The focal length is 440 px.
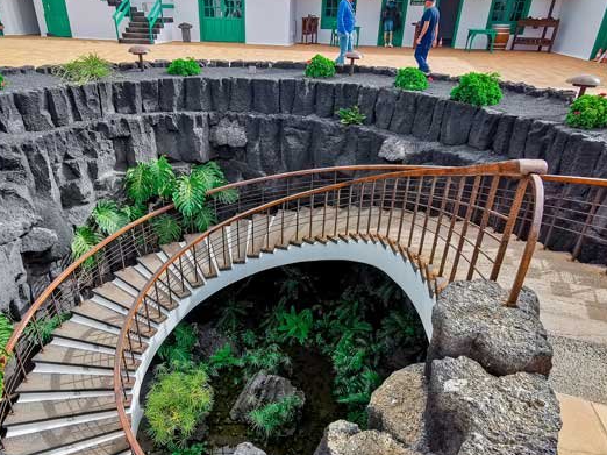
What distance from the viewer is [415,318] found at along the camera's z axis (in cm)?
754

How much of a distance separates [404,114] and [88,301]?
7.09 meters

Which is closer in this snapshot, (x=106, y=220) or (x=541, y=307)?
(x=541, y=307)

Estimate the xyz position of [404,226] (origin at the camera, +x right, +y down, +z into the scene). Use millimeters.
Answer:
(1635, -12, 7334)

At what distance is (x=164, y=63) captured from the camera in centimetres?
1158

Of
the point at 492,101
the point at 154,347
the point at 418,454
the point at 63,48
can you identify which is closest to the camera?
the point at 418,454

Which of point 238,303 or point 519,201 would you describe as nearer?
point 519,201

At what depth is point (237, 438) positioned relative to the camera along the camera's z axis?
691 centimetres

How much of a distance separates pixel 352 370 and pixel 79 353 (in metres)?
4.44

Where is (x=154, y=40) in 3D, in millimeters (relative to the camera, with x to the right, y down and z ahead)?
(-5296, -6583, 15493)

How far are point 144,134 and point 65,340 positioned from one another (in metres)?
4.99

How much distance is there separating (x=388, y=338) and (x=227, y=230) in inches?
145

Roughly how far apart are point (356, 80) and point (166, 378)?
7.82 m

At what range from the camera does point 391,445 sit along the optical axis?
2.95 metres

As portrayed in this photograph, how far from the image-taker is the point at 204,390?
7.07 metres

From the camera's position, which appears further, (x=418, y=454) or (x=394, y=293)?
(x=394, y=293)

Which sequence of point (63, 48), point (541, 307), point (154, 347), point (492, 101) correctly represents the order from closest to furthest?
1. point (541, 307)
2. point (154, 347)
3. point (492, 101)
4. point (63, 48)

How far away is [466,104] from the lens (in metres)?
8.52

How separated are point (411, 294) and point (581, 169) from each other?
355 centimetres

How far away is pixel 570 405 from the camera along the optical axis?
3.03 metres

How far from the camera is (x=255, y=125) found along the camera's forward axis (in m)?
10.4

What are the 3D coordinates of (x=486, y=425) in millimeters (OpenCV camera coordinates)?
(998, 1085, 2436)

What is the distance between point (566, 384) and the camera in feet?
10.5
